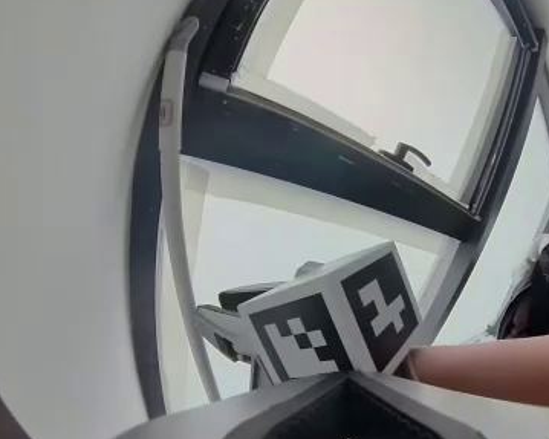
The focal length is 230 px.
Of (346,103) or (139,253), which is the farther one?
(346,103)

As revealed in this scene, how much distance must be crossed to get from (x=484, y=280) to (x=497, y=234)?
1.033ft

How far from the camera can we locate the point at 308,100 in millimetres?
406

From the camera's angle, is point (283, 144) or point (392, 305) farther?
point (283, 144)

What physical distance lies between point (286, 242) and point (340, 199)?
0.143 meters

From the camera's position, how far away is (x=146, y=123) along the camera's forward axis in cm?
24.8

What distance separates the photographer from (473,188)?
0.584m

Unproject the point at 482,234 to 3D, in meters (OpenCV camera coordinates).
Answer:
(0.669, 0.028, 0.560)

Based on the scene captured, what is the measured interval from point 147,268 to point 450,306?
35.39 inches

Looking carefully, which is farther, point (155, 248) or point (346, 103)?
point (346, 103)

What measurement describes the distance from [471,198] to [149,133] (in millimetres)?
841

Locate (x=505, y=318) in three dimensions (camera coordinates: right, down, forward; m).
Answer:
(1.102, 0.463, 0.692)

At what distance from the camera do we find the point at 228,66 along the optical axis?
0.958 feet

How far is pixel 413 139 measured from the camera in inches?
19.73

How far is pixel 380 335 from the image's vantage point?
0.293 ft

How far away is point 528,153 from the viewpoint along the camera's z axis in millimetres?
725

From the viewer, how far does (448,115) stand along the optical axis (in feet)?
1.673

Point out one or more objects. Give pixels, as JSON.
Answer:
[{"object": "handle", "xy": [172, 243]}]
